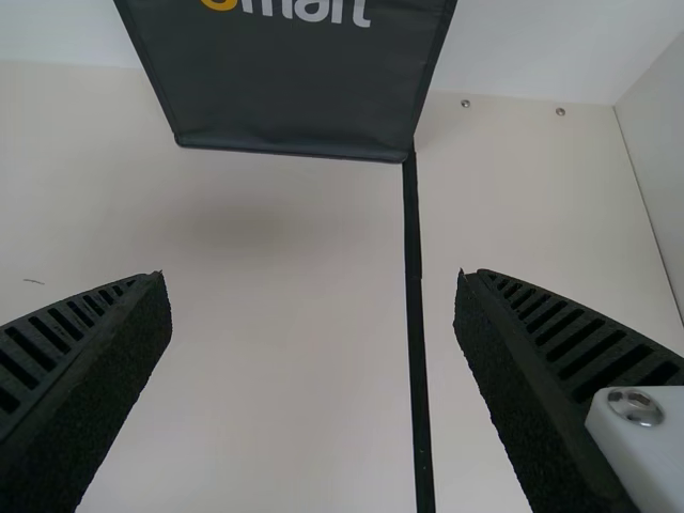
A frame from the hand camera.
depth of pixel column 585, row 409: 0.067 m
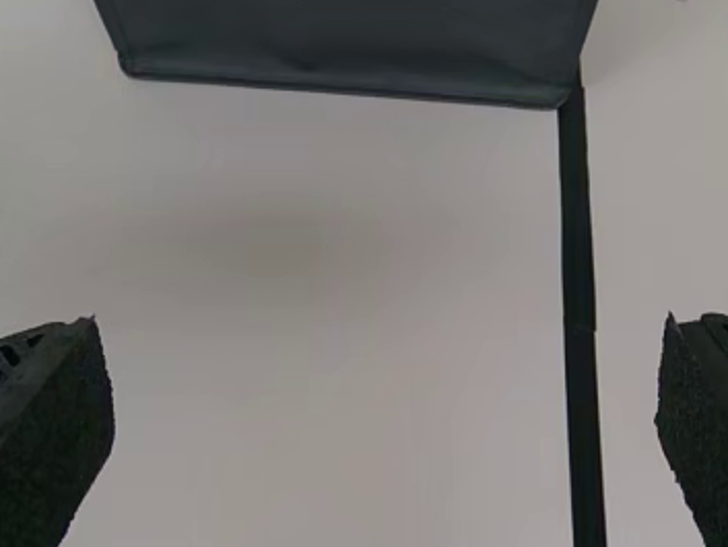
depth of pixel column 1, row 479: 0.089 m
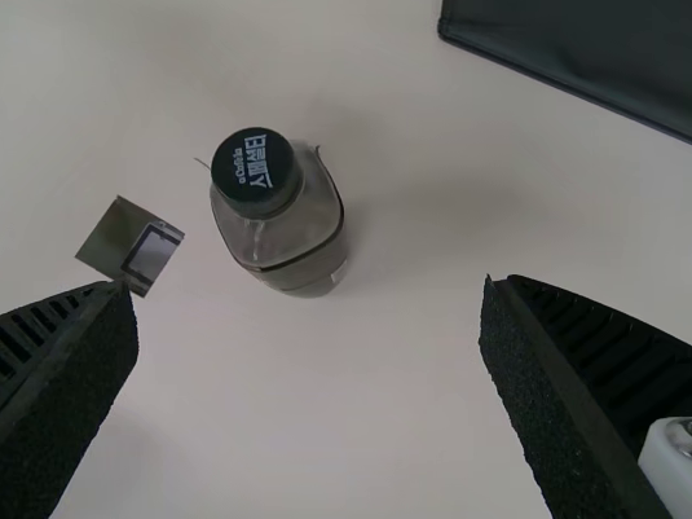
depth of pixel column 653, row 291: 0.357 m
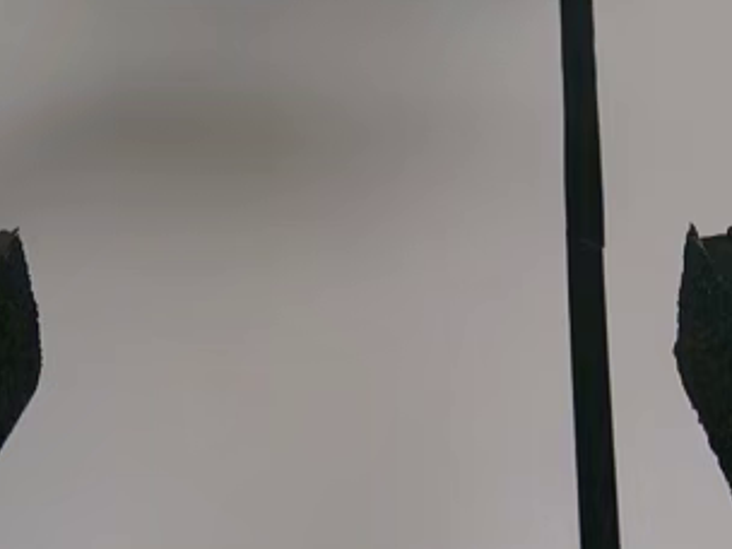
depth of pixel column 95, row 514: 0.421 m
